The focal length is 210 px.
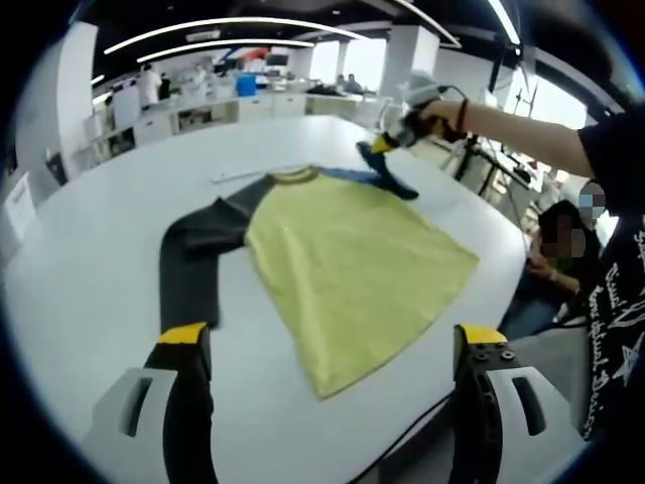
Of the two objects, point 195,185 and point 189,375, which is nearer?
point 189,375

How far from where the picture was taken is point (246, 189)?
0.42 metres

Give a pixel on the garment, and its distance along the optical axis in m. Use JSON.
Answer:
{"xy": [353, 267], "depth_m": 0.303}

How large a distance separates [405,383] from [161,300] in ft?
1.04

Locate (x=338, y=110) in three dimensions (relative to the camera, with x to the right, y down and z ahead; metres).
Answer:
(0.111, -1.813, 2.686)

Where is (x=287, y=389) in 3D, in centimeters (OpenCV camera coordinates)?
(-4.3, 15.2, 17.2)

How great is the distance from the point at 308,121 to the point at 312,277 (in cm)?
91.3

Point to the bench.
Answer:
(91,272)

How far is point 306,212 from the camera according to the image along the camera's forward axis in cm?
38.4

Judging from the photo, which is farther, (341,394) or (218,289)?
(218,289)

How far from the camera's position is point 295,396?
0.550 feet

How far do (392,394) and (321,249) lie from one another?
0.22 metres

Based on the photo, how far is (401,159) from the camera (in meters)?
0.70

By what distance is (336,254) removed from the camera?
31.8cm

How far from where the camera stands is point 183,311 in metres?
0.21

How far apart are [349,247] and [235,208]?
0.21 m

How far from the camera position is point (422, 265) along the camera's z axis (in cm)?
32.3

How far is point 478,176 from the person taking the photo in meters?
1.84

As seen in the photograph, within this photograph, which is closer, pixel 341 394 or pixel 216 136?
pixel 341 394
